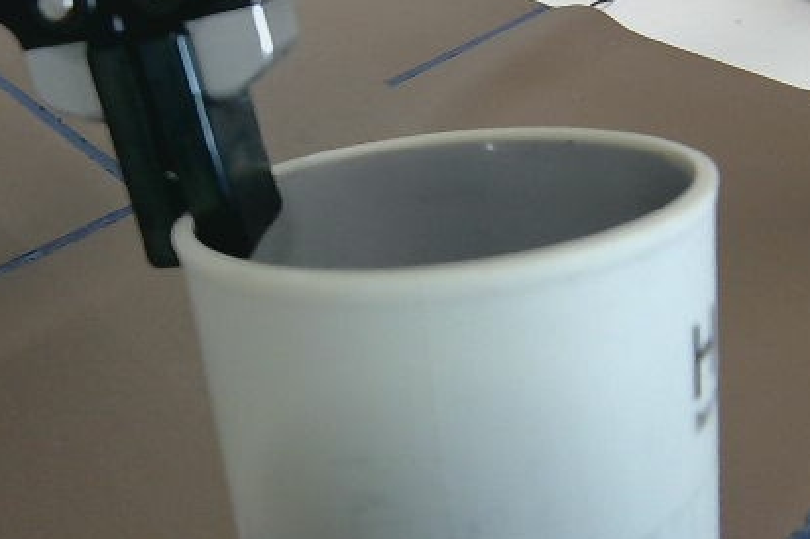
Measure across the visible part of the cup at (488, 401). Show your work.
Physical size ≈ 8.3 cm
Endpoints: (214, 403), (715, 400)
Size in the image = √((715 − 214)² + (403 − 400)²) = 501 px
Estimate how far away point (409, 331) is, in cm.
13.0
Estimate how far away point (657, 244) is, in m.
0.134
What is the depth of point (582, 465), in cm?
13.6
